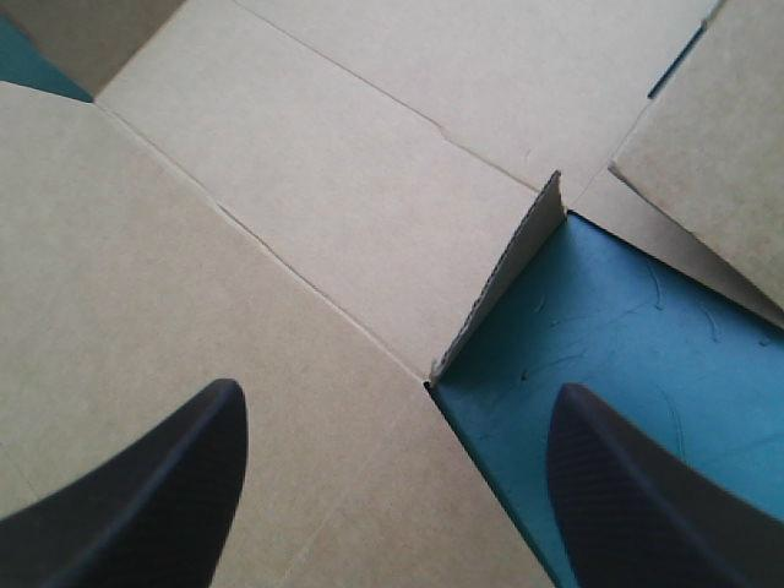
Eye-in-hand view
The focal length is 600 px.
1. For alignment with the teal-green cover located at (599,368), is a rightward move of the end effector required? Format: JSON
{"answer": true}
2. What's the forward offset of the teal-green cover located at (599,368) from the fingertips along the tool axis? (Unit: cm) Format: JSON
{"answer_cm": 11.5}
